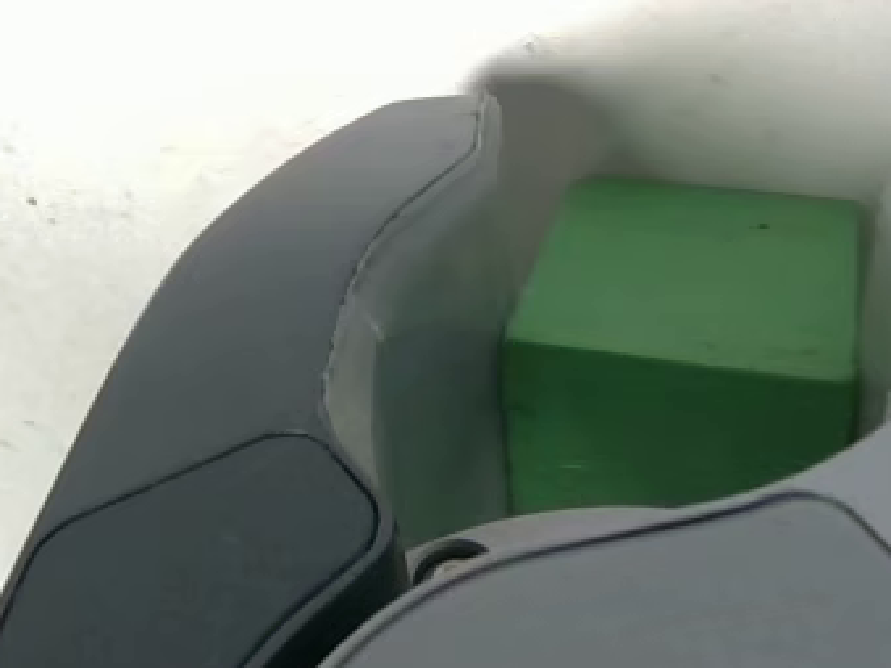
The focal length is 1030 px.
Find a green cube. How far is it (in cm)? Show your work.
Position in the image: (682, 345)
Edges: (505, 345), (855, 345)
Size in pixels = 855 − 505 = 350 px
Physical size ≈ 3.8 cm
Depth = focal length × physical size ÷ size in pixels = 1030 × 3.8 ÷ 350 = 11.2 cm
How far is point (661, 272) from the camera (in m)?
0.12
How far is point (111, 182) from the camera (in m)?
0.18
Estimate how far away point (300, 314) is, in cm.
8.6
